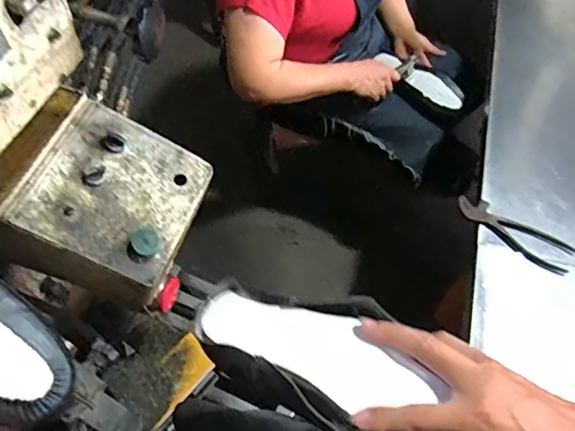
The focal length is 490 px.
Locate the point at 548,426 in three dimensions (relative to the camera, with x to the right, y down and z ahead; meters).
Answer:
(0.181, 0.145, 0.331)

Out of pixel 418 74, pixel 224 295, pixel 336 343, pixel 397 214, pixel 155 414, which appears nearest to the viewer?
pixel 336 343

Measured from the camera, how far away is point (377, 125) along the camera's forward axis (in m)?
1.208

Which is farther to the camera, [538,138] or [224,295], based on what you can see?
[538,138]

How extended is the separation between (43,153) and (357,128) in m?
0.715

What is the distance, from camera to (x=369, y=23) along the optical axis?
113.2 cm

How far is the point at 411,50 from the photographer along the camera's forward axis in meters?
1.208

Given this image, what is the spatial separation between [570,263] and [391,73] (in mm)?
549

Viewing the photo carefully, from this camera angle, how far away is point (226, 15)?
95.6cm

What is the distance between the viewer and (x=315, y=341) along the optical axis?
423mm

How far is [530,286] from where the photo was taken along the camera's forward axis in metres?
0.773

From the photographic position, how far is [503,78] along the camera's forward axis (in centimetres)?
95.6

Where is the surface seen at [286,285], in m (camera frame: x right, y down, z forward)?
(-0.002, 0.229, 1.581)

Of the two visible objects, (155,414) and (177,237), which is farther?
(155,414)

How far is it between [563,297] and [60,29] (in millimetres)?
805

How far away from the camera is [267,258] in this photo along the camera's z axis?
157.3cm

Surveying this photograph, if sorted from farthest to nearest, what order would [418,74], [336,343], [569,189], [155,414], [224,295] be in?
[418,74], [155,414], [569,189], [224,295], [336,343]

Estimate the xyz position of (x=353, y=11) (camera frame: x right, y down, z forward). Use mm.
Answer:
(145, -445, 1055)

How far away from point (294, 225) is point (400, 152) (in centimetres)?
44.5

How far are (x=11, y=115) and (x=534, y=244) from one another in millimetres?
779

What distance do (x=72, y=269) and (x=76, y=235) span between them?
0.209 metres

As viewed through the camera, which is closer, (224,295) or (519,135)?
(224,295)

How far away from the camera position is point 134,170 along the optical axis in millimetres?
753
